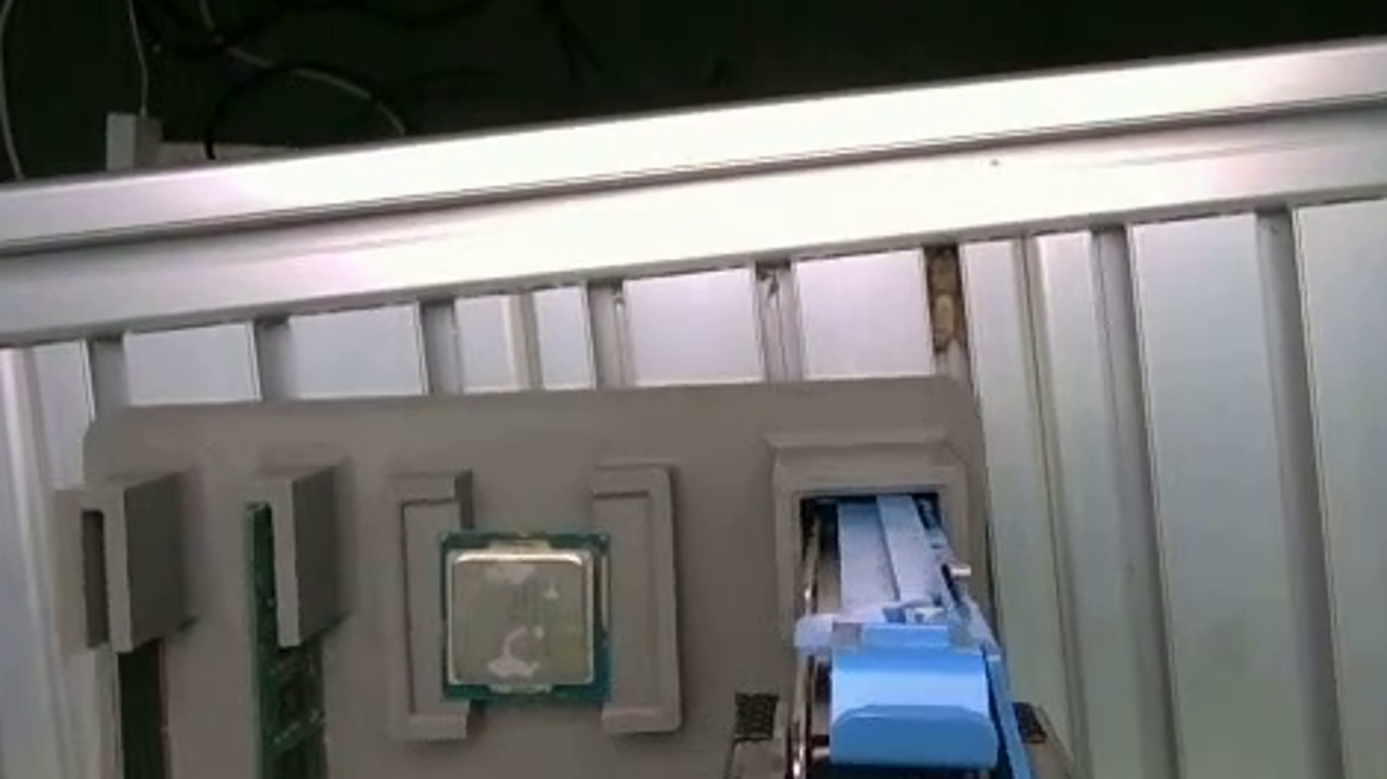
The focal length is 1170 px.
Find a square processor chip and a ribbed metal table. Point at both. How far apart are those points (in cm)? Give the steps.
Square processor chip: pixel (520, 618), depth ≈ 25.8 cm
Ribbed metal table: pixel (1302, 396), depth ≈ 28.1 cm
Offset in the image plane ≈ 18.8 cm
Depth offset = 28.1 - 25.8 = 2.3 cm
Straight-line distance = sqrt(offset in the image plane^2 + depth offset^2) = sqrt(18.8^2 + 2.3^2) = 18.9 cm
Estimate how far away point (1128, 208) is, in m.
0.279
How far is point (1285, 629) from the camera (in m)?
0.282
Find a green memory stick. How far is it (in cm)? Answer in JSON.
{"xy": [293, 724], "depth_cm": 25.7}
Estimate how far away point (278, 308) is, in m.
0.277
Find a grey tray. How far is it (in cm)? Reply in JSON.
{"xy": [680, 429], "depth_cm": 27.0}
